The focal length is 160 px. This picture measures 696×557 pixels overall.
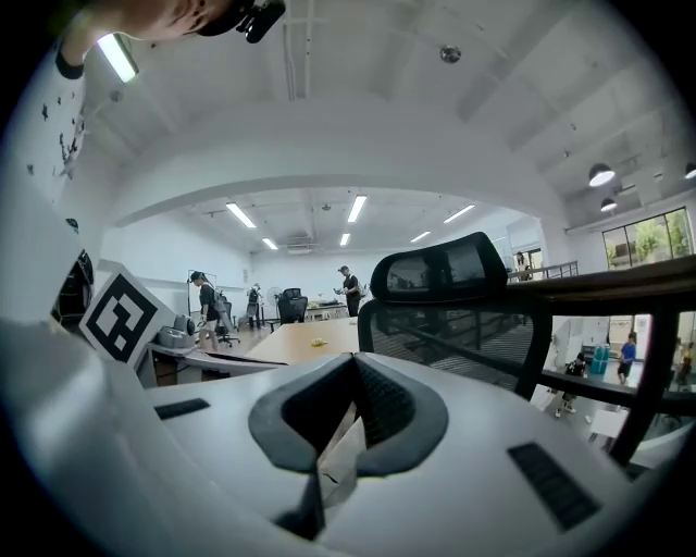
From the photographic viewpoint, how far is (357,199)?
3138 mm

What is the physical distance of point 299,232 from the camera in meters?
5.490

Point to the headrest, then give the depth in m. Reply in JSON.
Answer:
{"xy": [442, 268], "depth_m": 0.409}

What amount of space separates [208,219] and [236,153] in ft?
10.030

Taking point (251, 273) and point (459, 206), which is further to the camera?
point (251, 273)

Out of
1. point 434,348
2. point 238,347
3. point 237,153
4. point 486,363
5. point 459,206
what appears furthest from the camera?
point 459,206

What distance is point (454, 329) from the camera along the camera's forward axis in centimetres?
35.0

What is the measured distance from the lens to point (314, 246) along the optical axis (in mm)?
5717

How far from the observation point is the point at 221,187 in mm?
1270

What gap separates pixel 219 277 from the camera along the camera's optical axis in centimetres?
398.9

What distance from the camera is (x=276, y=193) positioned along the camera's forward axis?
10.969 ft

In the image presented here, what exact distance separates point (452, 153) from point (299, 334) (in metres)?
2.824

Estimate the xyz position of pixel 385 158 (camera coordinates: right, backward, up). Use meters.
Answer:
(0.378, -1.546, 1.265)

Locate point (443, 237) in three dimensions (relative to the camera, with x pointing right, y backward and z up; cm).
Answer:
(314.7, -509.7, 126.5)

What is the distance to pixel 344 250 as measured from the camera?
590.7 cm

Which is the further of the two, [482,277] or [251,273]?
[251,273]

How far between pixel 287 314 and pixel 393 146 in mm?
2680

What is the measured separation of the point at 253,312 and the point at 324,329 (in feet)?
13.881
